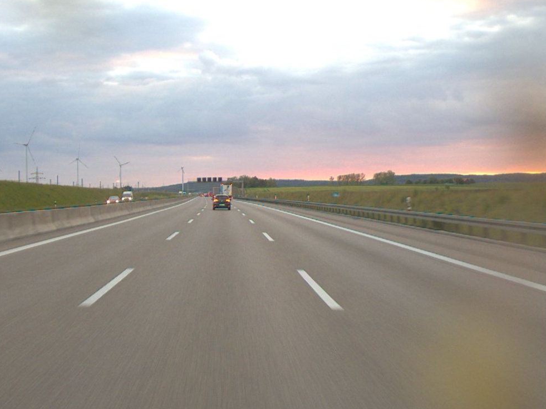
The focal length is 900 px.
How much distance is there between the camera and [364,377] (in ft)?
25.1

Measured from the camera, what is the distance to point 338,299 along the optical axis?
13.2 meters

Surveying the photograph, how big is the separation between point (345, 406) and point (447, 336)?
372cm

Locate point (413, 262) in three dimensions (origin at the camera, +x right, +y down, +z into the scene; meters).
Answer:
(3.14, 1.23, 20.18)

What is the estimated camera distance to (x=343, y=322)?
35.3 feet

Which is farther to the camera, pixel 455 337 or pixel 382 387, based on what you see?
pixel 455 337

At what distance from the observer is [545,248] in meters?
25.2

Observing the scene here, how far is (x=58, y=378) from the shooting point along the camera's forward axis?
7413mm

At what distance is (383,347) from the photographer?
907 centimetres

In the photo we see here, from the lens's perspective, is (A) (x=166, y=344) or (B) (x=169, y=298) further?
(B) (x=169, y=298)

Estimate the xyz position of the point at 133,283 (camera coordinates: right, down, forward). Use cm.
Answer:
(-236, 127, 1515)

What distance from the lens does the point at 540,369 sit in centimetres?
796

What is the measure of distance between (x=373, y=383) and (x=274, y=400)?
107cm

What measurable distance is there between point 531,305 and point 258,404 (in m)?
7.05

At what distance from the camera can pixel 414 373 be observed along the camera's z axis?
770 cm

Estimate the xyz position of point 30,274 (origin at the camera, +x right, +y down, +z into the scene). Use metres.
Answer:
(-4.48, 1.24, 16.51)

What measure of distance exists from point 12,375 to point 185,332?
2.70 m

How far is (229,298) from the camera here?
524 inches

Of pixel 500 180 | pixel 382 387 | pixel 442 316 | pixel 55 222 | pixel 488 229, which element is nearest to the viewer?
pixel 382 387

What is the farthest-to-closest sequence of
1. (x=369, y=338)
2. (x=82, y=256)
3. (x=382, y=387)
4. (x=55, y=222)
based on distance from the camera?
(x=55, y=222), (x=82, y=256), (x=369, y=338), (x=382, y=387)

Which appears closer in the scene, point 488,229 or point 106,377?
point 106,377

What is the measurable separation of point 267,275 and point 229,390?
9893 mm

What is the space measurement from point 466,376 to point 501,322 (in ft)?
11.9
